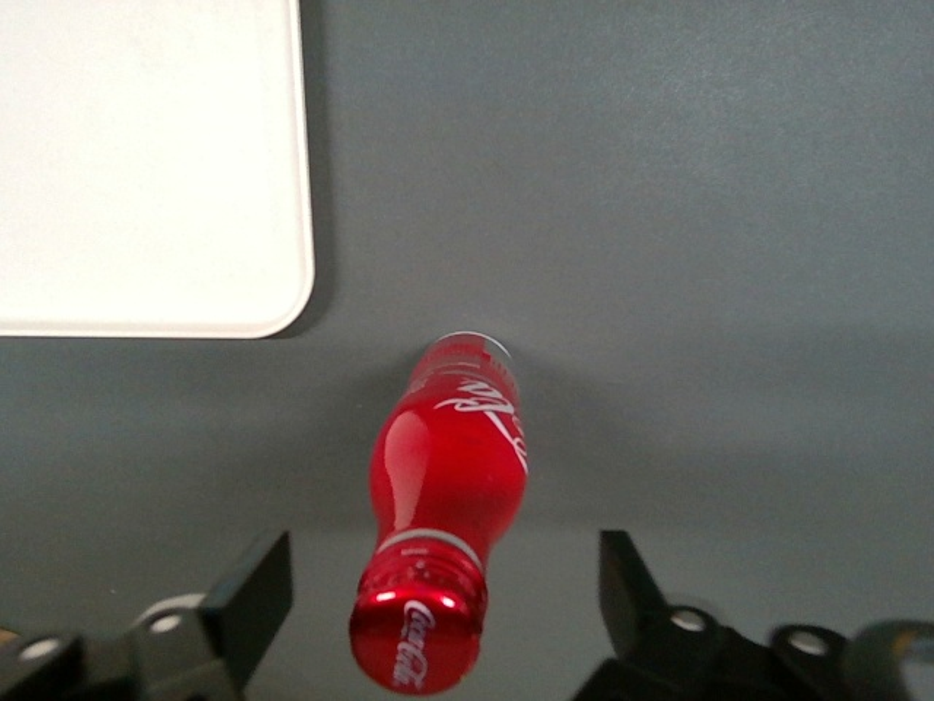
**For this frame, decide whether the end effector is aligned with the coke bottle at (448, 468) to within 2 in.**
yes

